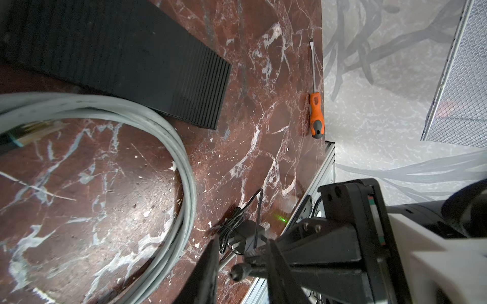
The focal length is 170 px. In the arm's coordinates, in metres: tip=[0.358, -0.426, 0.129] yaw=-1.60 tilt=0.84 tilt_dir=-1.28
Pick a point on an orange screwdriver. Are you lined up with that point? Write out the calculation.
Orange screwdriver: pixel (317, 120)
Going straight down, the gripper lands at: (156, 187)
Offset right in the picture ≈ 0.346 m
Offset up in the picture ≈ 0.047 m
Picture right, in the arm's axes = (cos(yaw), sin(yaw)) = (cos(-1.60), sin(-1.60)) = (-0.029, -1.000)
Picture up, in the arm's axes = (-sin(yaw), cos(yaw)) = (1.000, -0.029)
Move = offset right × picture right + offset up × picture up = 0.346 × (-0.029, -1.000) + 0.047 × (1.000, -0.029) = (0.037, -0.347) m
Goal = tip + move = (0.358, -0.426) + (0.037, -0.347) = (0.395, -0.773) m
Distance to move = √(0.037² + (-0.347)²) = 0.349 m
Lined up (within 0.02 m)? 0.349 ≥ 0.02, so no
